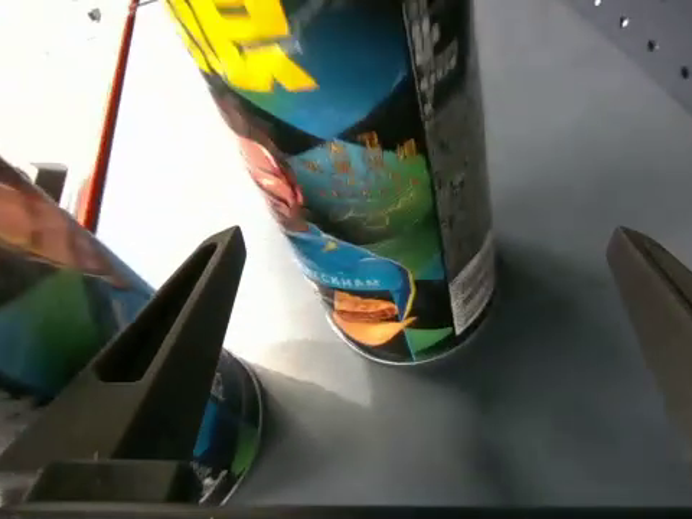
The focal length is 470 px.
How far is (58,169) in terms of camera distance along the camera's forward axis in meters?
0.300

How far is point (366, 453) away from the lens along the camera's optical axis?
155 millimetres

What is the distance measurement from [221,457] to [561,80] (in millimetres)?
221

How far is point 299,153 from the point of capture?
95 millimetres

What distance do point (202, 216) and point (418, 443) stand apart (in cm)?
15.2

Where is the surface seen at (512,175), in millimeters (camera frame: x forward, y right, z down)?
(201, 73, -37)

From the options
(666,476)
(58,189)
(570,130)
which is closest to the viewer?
(666,476)

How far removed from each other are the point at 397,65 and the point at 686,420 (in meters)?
0.084

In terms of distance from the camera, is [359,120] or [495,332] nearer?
[359,120]

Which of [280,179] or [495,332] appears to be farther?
[495,332]

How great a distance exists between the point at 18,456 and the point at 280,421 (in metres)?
0.108

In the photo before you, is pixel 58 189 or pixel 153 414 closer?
pixel 153 414

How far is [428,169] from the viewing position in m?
0.101

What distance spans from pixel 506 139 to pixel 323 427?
0.148 meters

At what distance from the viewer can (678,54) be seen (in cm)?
19.6

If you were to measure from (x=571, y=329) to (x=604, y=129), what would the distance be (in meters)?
0.100

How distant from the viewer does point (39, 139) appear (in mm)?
331

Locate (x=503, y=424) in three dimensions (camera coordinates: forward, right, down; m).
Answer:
(0.147, 0.051, 0.053)

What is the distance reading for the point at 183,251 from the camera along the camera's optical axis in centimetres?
23.1

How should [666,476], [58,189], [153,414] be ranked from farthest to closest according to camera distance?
1. [58,189]
2. [666,476]
3. [153,414]

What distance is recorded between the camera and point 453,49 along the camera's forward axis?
8.6 centimetres

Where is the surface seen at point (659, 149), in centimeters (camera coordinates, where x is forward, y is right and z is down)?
(18.8, 13.3, -4.7)

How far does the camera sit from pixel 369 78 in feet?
0.267
